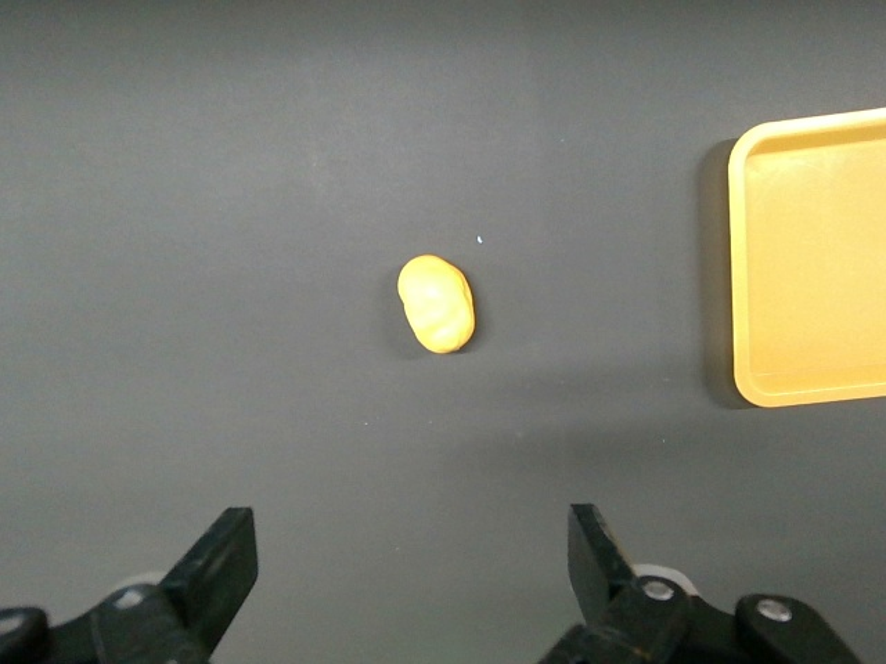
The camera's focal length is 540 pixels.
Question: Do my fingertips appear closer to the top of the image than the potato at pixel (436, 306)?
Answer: No.

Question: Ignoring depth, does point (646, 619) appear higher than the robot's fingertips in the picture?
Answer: No.

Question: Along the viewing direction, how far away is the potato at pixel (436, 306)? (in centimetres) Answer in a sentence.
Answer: I'd say 48.0cm.

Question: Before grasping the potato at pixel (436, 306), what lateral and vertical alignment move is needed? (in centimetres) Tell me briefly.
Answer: About 0.0cm to the right and 6.2cm up.

